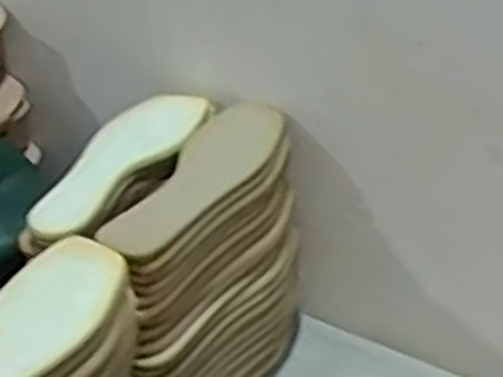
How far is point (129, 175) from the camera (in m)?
0.835
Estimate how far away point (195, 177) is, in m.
0.788
